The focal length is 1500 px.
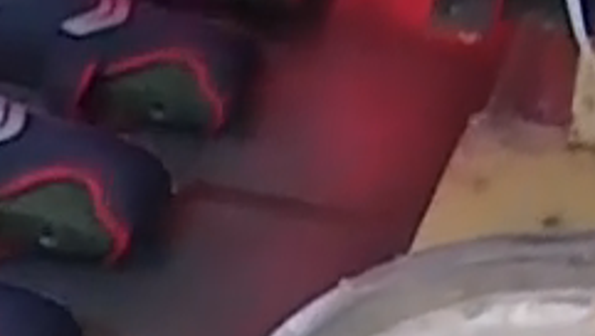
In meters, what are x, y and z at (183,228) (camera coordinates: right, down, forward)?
(-0.074, 0.040, 0.994)

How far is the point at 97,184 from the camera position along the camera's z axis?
0.98 m

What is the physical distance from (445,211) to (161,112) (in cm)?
26.2

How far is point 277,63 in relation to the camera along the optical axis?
1.13 meters

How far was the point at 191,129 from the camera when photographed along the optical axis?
1.09 metres

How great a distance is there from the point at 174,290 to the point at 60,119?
0.14 m

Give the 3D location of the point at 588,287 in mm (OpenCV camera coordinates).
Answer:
(146, 60, 741)

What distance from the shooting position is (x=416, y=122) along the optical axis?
1.22 meters

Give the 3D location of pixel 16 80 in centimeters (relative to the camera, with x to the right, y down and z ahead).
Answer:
(-23.3, -7.2, 127.6)

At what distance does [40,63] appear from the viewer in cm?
125.3

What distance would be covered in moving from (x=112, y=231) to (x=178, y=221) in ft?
0.15

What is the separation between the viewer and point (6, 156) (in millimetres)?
967

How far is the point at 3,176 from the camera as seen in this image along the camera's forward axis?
95.4 centimetres

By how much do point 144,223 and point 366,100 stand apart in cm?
25.9

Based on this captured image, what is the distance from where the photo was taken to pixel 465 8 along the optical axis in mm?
958

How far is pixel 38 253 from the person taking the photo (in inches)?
37.82

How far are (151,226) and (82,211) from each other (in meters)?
0.05

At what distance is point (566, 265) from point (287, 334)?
15.5 centimetres
